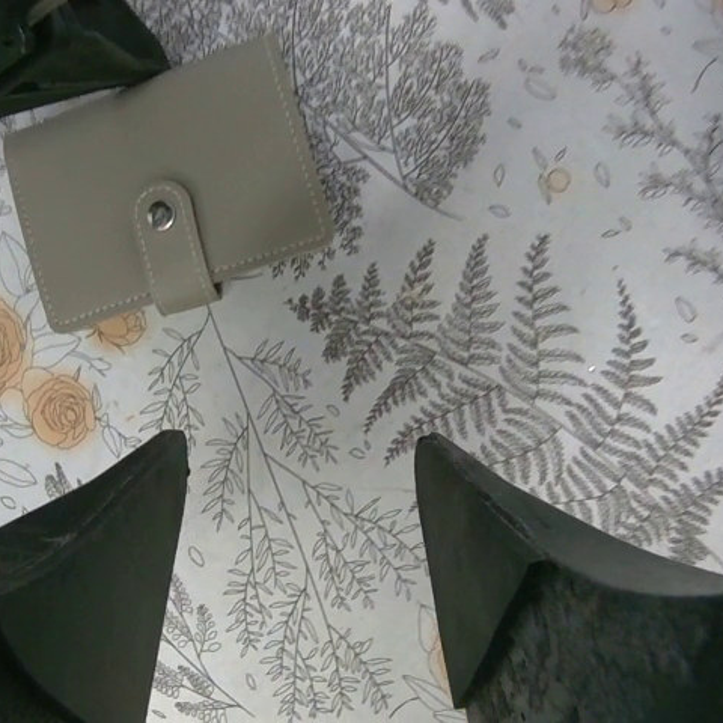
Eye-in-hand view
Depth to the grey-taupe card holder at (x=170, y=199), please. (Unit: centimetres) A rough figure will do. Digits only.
22
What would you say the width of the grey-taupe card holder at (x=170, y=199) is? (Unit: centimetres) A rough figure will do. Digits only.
11
